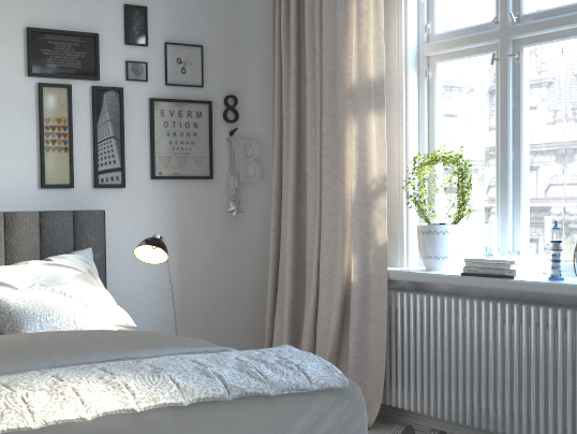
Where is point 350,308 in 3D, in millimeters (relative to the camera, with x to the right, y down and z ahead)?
(296, 442, 4574)

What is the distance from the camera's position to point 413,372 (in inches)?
171

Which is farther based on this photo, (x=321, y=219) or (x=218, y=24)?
(x=218, y=24)

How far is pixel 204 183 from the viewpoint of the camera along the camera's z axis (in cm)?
508

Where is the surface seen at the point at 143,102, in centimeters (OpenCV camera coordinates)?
(-74, -58, 487)

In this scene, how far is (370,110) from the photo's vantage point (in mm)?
4441

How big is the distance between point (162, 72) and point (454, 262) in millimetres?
1804

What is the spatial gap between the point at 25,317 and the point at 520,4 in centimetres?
243

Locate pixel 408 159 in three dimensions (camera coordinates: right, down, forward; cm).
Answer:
(57, -27, 456)

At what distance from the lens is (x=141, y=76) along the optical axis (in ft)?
15.9

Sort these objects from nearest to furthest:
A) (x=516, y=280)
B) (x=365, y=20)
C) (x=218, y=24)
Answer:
(x=516, y=280)
(x=365, y=20)
(x=218, y=24)

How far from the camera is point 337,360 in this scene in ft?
15.0

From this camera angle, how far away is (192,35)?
503 cm

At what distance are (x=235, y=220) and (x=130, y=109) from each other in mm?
850

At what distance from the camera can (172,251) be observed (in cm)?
497

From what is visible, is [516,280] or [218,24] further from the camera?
[218,24]

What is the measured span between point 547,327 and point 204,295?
1.97 m

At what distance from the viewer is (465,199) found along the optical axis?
4.27 m

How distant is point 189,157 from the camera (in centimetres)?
501

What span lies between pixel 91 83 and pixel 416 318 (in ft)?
6.41

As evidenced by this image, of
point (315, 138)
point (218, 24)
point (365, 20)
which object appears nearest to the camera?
point (365, 20)

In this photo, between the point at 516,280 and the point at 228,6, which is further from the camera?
the point at 228,6

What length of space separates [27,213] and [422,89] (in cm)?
194
